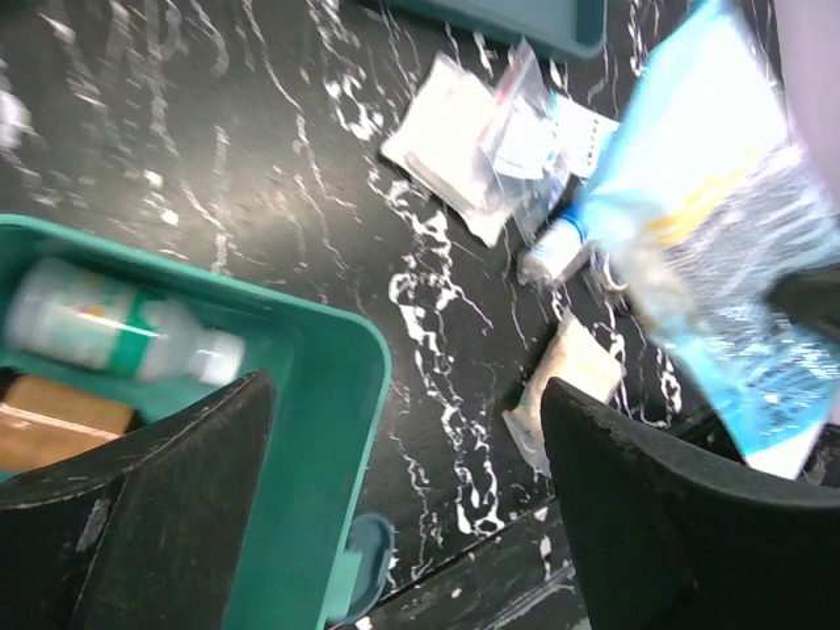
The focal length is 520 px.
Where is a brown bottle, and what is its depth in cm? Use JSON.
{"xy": [50, 420], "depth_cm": 22.6}
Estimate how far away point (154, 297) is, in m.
0.249
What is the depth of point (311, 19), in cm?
31.9
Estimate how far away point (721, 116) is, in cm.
11.3
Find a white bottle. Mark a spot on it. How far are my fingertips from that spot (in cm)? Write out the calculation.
Where the fingertips would meet: pixel (404, 384), depth ≈ 14.9 cm
White bottle: pixel (76, 315), depth ≈ 22.7 cm
Forward = object depth − fingertip depth = 22.7 − 14.9 = 7.8 cm
Right of the fingertips ≈ -14.7 cm
Down from the fingertips ≈ -2.0 cm
Total distance = √(forward² + right² + down²) = √(7.8² + (-14.7)² + (-2.0)²) = 16.8 cm
